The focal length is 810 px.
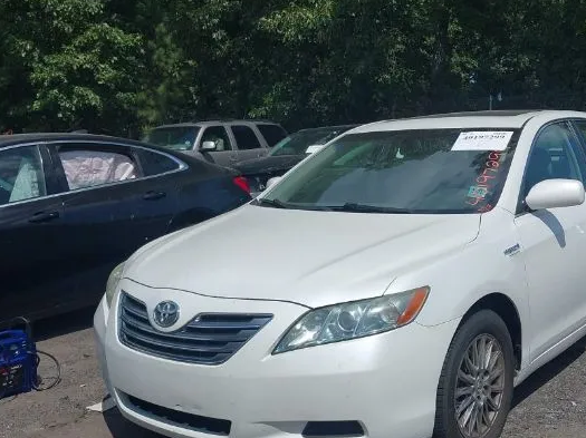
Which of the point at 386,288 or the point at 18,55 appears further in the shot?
the point at 18,55

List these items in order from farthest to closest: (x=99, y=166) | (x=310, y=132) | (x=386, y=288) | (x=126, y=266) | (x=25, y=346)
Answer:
1. (x=310, y=132)
2. (x=99, y=166)
3. (x=25, y=346)
4. (x=126, y=266)
5. (x=386, y=288)

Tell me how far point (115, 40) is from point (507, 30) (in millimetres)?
9592

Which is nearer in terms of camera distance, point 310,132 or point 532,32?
point 310,132

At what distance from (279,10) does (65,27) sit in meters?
4.63

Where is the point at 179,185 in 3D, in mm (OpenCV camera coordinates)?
(-957, -279, 6852)

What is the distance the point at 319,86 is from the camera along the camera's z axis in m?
19.5

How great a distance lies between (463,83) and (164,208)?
15.8m

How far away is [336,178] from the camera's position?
4.83m

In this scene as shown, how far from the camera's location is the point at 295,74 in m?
20.2

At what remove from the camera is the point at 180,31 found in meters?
20.6

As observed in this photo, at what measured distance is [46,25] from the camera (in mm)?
17720

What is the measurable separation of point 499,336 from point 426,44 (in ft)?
51.5

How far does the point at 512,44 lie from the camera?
2045cm

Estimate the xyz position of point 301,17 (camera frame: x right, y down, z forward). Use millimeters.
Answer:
(192, -4220, 17132)

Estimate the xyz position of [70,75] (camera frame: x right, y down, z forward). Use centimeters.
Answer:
(-475, -308, 1762)

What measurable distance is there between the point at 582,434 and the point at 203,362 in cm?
200

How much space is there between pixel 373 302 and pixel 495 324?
2.49 feet

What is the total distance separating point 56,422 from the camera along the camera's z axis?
176 inches

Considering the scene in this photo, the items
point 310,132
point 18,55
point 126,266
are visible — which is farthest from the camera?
point 18,55

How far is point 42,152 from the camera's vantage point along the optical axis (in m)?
6.14

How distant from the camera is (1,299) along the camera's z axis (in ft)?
18.3

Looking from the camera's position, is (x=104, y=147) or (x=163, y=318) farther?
(x=104, y=147)
